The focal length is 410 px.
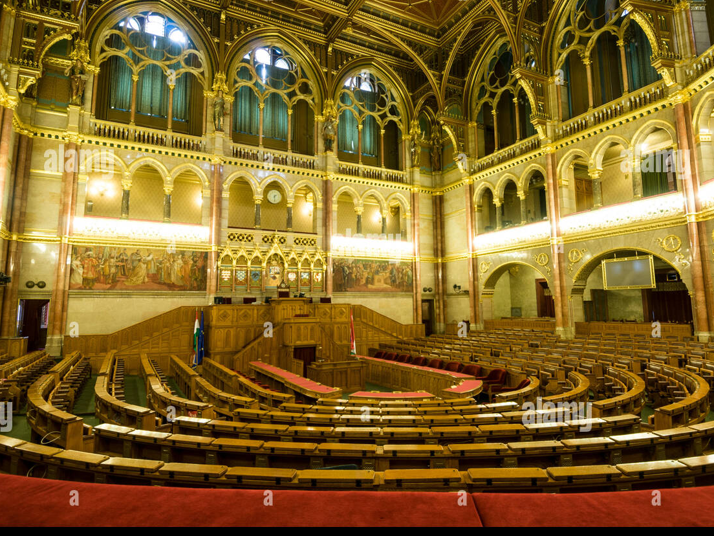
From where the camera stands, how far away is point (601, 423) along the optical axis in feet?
14.5

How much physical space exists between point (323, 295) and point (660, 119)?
14.4 metres

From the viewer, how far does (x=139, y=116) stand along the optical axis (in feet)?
59.5

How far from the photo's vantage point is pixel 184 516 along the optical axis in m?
1.87

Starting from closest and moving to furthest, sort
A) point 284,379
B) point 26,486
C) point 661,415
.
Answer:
1. point 26,486
2. point 661,415
3. point 284,379

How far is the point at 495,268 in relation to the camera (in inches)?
768

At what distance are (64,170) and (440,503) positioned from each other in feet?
59.3

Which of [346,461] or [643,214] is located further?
[643,214]

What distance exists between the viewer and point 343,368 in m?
13.0

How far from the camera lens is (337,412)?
18.6 ft

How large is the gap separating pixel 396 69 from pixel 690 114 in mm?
14381

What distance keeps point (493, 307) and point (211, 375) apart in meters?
16.8

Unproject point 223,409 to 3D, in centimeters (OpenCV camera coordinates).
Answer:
(-198, 210, 610)

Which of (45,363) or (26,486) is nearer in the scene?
(26,486)

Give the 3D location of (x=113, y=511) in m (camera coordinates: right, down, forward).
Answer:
(-1.13, 1.13, 1.92)

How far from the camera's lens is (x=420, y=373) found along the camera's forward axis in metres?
11.1

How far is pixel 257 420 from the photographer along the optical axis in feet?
17.5

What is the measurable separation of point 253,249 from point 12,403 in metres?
11.6

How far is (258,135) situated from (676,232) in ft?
57.4

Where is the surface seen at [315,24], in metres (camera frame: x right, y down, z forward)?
(-1.97, -11.74, 20.21)

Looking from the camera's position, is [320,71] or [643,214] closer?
[643,214]

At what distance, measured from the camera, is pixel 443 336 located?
19110 mm
